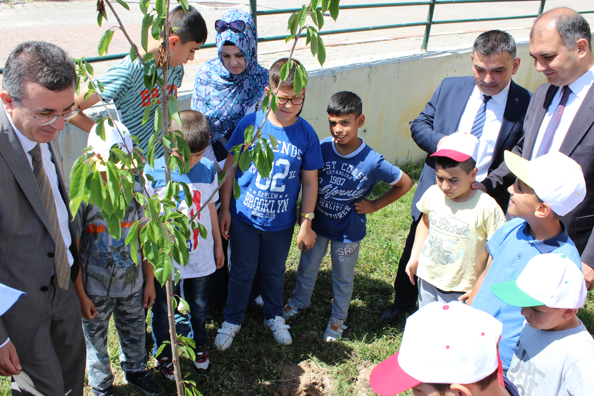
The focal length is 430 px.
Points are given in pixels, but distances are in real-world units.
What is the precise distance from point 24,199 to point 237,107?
5.04 feet

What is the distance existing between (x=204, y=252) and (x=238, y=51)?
1.36 m

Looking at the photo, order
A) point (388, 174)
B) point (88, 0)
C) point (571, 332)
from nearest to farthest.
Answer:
point (571, 332) < point (388, 174) < point (88, 0)

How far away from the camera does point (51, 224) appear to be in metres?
1.80

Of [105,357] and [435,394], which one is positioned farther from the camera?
[105,357]

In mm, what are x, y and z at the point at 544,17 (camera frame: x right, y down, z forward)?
(1464, -1070, 2535)

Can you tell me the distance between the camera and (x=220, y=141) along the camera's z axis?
9.82ft

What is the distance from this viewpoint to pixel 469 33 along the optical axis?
8836 millimetres

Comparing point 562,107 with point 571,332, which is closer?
point 571,332

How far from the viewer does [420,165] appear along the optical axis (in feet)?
18.9

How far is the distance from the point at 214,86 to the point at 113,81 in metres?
0.72

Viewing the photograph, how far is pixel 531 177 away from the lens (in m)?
1.91

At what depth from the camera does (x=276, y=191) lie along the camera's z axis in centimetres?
263

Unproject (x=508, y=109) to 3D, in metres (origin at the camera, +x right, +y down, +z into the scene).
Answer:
(1.37, -0.57, 2.77)

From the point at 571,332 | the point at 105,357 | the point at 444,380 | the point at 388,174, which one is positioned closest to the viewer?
the point at 444,380

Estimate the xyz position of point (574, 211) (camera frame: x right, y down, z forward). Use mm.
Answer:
(1561, 78, 2406)

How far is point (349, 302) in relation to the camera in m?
3.05

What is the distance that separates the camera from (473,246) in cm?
241

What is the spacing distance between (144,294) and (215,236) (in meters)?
0.53

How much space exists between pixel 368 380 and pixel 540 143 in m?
1.80

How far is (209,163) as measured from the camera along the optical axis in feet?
8.23

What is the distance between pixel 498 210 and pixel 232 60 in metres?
1.91

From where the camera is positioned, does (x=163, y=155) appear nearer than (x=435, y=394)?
No
